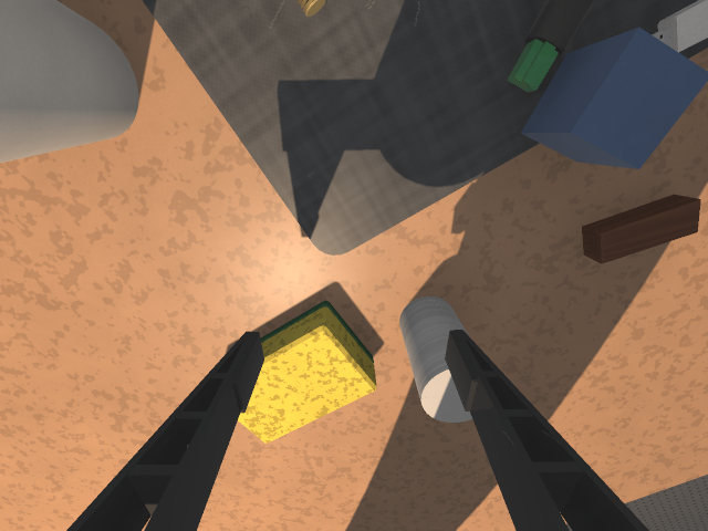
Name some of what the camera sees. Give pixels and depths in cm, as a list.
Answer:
- sponge [308, 373]: 16.6 cm
- plug [548, 40]: 11.7 cm
- block [615, 100]: 10.6 cm
- cylinder [428, 356]: 13.9 cm

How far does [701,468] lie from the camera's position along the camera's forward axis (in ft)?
0.852

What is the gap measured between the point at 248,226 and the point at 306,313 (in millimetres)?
61

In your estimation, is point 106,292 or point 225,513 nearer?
point 106,292

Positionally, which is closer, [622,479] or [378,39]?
[378,39]

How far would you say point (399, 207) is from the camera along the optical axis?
0.155 m

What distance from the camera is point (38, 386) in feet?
0.666

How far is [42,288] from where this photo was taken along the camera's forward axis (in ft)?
0.564

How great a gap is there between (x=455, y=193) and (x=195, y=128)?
5.25 inches

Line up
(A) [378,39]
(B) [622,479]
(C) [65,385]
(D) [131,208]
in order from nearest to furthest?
(A) [378,39] < (D) [131,208] < (C) [65,385] < (B) [622,479]

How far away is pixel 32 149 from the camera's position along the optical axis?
9.6 centimetres

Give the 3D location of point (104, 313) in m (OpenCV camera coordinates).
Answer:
(-0.154, 0.030, 0.180)

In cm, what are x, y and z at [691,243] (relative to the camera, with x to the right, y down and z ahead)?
(19.7, -1.3, 17.0)

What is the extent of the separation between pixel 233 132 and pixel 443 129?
101 mm

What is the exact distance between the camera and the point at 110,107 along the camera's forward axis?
0.116m

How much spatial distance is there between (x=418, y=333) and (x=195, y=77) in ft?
0.533

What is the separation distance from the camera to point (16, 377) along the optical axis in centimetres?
19.9

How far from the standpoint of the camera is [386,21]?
0.403 ft
